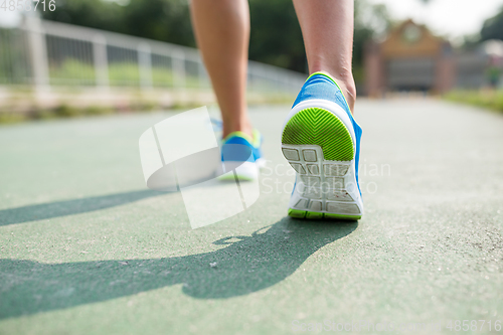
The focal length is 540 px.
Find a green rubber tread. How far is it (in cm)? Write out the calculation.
Pixel: (320, 133)
Edges: (289, 121), (353, 149)
Size in the image = √((353 - 289)² + (149 - 121)²) = 70 px
True size ≈ 8.8 cm
Distance = focal length × true size / size in the image = 540 × 8.8 / 70 = 67.9 cm
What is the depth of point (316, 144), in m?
0.677
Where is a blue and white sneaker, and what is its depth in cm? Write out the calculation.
Pixel: (323, 152)
Edges: (316, 72), (328, 217)
Size in the image = √((328 - 316)² + (217 - 72)²) = 145 px
True size ≈ 18.7 cm
Distance = focal length × true size / size in the image = 540 × 18.7 / 145 = 69.6 cm
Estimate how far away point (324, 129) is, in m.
0.665
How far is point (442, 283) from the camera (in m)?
0.577
